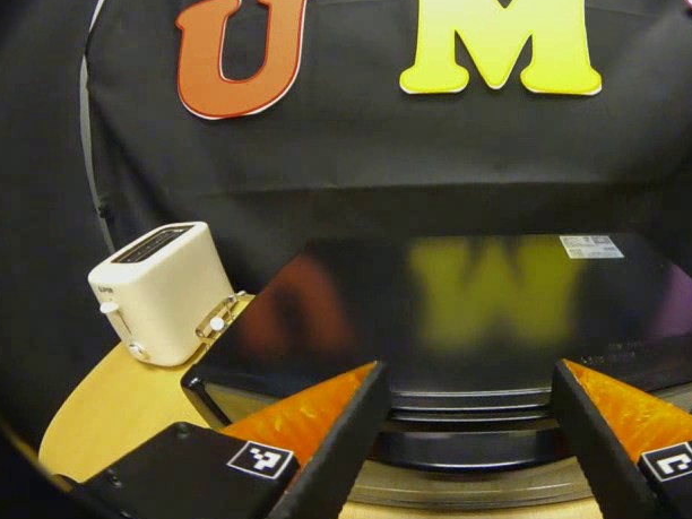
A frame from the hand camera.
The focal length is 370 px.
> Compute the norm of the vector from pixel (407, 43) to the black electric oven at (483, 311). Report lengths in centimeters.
About 49.1 cm
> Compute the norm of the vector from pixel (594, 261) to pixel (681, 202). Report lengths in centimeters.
About 44.4 cm
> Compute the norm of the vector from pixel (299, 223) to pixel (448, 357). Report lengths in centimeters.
About 47.9 cm
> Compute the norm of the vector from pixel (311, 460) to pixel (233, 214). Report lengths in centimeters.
About 59.5 cm
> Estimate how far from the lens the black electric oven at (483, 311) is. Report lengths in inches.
About 7.0 in
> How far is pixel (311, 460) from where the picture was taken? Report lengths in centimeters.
About 8.5 cm
